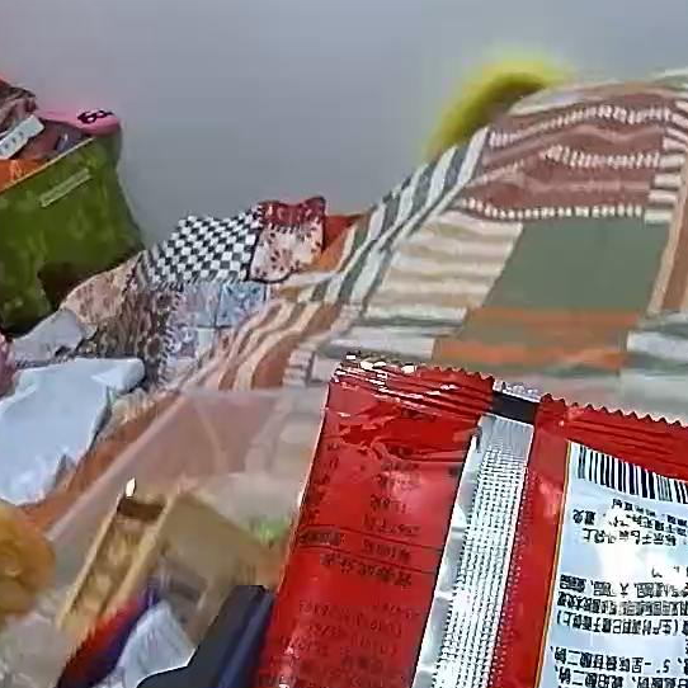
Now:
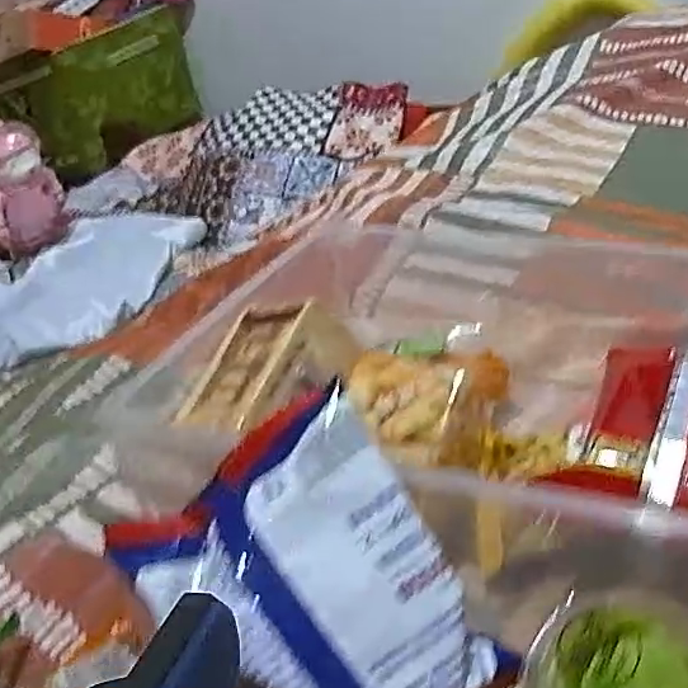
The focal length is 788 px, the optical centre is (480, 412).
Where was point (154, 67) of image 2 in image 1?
[88, 202]
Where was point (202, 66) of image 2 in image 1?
[136, 195]
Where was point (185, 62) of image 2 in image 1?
[120, 192]
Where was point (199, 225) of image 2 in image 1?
[137, 365]
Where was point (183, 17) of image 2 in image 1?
[112, 147]
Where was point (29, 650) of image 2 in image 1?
out of view
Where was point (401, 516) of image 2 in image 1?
out of view
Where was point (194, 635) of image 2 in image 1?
on the gripper
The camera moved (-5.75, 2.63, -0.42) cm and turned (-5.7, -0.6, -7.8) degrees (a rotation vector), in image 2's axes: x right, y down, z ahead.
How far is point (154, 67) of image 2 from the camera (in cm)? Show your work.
Same point in image 1: (88, 202)
Lens distortion: too large to triangulate
Depth by eye: about 159.6 cm
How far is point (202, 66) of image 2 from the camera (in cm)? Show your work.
Same point in image 1: (136, 195)
Lens distortion: too large to triangulate
Depth by eye: about 177.0 cm
